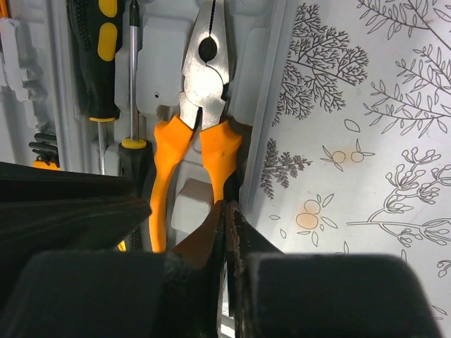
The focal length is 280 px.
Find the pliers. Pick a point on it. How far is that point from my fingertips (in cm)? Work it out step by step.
Where the fingertips would meet: pixel (226, 206), depth ≈ 14.9 cm
Pliers: pixel (206, 70), depth ≈ 12.8 cm
Ahead = object depth − fingertip depth = 12.8 − 14.9 = -2.1 cm
Right of the fingertips ≈ -0.9 cm
Down from the fingertips ≈ -6.6 cm
Straight-line distance = √(ahead² + right² + down²) = √((-2.1)² + (-0.9)² + (-6.6)²) = 7.0 cm
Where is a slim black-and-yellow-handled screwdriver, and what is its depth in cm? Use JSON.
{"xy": [94, 19], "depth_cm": 13.4}
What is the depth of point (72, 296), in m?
0.031
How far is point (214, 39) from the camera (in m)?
0.123
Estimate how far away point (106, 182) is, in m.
0.132
